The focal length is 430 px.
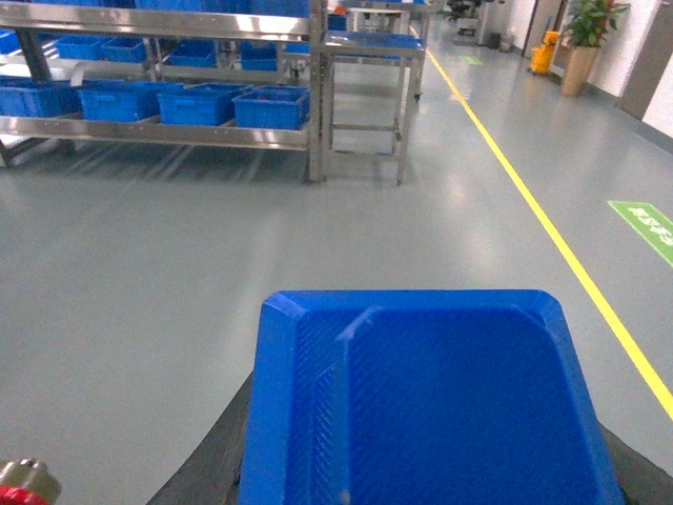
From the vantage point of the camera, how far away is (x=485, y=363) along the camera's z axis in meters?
0.064

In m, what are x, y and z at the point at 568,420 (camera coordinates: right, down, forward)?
(0.031, 0.023, 0.060)

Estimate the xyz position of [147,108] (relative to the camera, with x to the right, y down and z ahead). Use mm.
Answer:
(-1116, -859, 2379)

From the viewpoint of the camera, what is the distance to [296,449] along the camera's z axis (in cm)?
6.1

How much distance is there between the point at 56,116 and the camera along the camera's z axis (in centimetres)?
231.4

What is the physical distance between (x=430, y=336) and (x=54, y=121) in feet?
9.227

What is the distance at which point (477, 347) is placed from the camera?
0.212ft

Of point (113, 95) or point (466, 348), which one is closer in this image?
point (466, 348)

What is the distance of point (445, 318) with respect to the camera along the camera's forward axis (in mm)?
64

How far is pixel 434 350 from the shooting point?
0.212 ft

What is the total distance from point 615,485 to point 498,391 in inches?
0.84

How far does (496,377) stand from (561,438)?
0.012m

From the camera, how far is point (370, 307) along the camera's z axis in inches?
2.60

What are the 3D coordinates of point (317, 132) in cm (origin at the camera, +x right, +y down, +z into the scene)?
(-16.9, -73.5, 241.2)

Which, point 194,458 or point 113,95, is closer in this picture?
point 194,458

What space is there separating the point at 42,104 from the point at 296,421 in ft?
9.266

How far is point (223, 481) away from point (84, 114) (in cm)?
275.9

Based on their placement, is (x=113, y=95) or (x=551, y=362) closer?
(x=551, y=362)

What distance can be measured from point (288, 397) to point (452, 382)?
0.98 inches

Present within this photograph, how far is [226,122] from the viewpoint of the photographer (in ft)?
7.812

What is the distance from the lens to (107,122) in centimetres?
226.5
